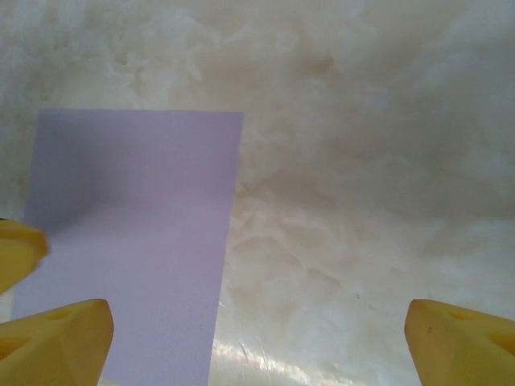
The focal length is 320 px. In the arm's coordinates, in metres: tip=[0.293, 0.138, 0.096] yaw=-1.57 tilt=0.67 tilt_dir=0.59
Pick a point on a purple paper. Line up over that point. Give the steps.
Purple paper: pixel (131, 189)
Going straight down, the gripper lands at: (322, 274)
Gap right in the image ≈ -0.134 m
Gap up in the image ≈ 0.053 m
Image right, in the arm's axes = (cos(yaw), sin(yaw)) = (cos(-1.57), sin(-1.57)) = (0.001, -1.000)
Image up, in the arm's axes = (-sin(yaw), cos(yaw)) = (1.000, 0.001)
Move = gap right × image right + gap up × image up = -0.134 × (0.001, -1.000) + 0.053 × (1.000, 0.001) = (0.053, 0.134) m
Goal = tip + move = (0.293, 0.138) + (0.053, 0.134) = (0.346, 0.272) m
Length of the move = √(0.053² + 0.134²) = 0.144 m
Lined up before the move (within 0.02 m)? 0.144 ≥ 0.02, so no
